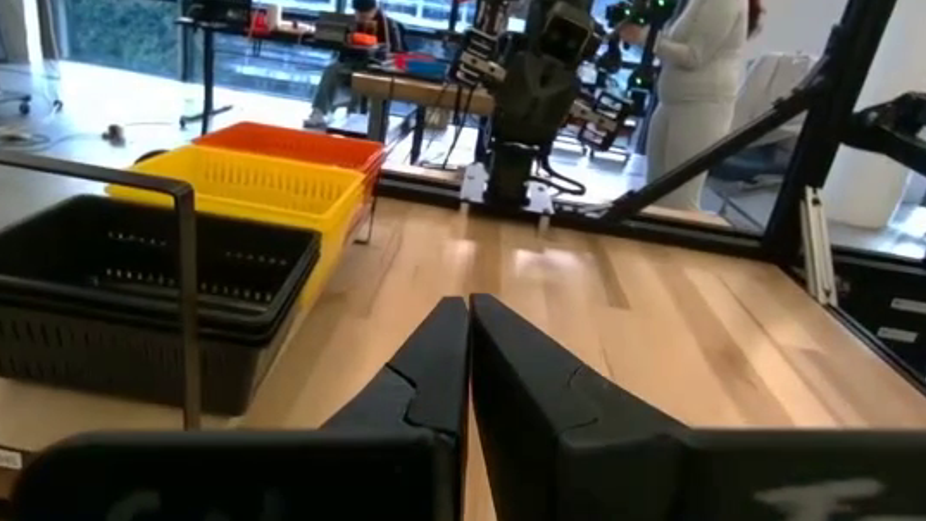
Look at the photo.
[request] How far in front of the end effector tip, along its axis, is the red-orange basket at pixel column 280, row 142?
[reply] 40.4 centimetres or so.
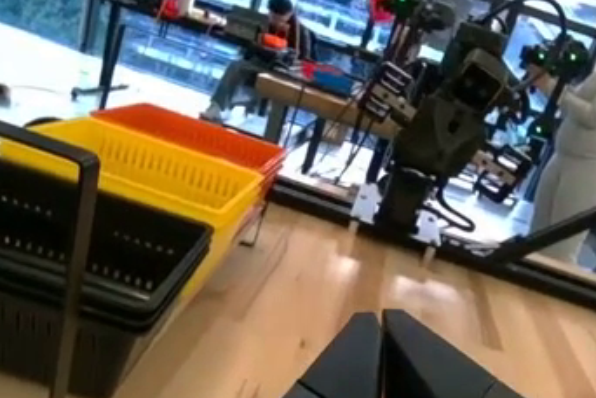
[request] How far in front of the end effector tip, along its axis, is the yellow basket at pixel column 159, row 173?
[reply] 34.1 centimetres or so.
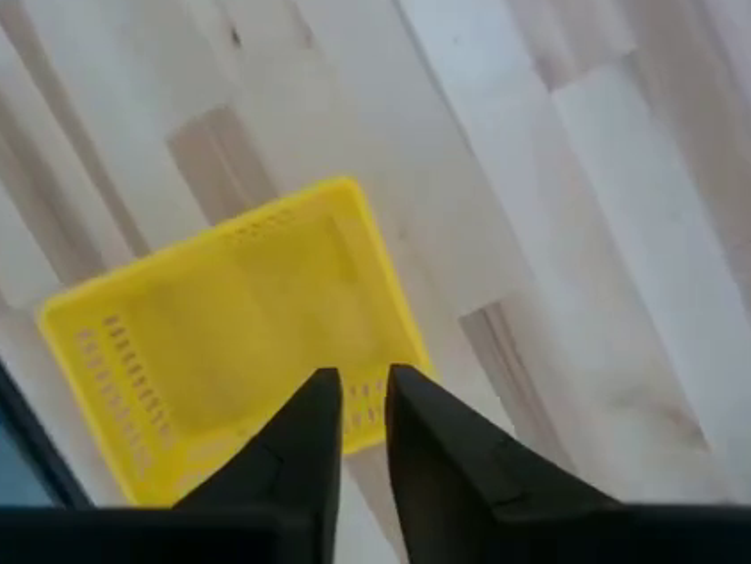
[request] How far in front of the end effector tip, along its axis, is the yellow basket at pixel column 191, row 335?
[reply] 19.1 centimetres or so.
